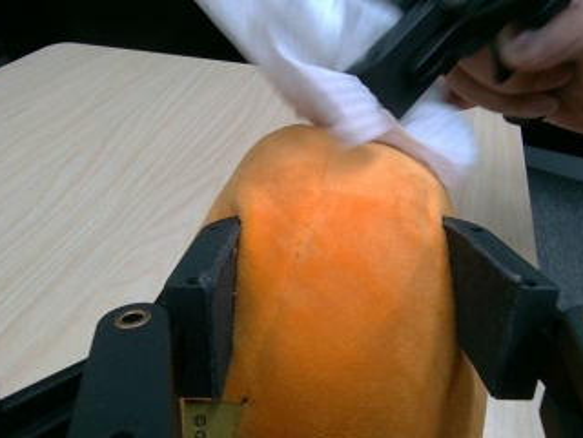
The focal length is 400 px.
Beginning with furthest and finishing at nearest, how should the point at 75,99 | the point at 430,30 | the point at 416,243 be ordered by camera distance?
1. the point at 75,99
2. the point at 430,30
3. the point at 416,243

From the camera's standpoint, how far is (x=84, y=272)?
255 mm

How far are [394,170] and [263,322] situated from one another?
1.97 inches

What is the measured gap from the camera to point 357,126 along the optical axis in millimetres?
114

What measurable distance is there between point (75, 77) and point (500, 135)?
1.524 feet

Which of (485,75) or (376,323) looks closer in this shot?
(376,323)

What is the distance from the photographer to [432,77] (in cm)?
13.4

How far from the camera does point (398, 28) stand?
0.401ft

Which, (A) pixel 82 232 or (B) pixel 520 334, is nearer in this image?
(B) pixel 520 334

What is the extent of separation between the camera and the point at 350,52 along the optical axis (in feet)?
0.40

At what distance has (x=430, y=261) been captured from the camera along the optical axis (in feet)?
0.29

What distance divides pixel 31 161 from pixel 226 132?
167mm

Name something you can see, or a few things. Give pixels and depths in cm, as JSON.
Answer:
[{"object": "soft orange plush toy", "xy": [343, 302], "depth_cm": 8.5}]

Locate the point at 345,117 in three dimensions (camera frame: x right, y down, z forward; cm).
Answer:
(1.6, -3.1, 12.0)

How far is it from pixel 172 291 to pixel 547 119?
22.8 centimetres

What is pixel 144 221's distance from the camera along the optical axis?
0.29m

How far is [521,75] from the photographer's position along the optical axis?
0.18m

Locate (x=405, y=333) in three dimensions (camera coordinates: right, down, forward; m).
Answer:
(0.024, 0.024, 0.084)
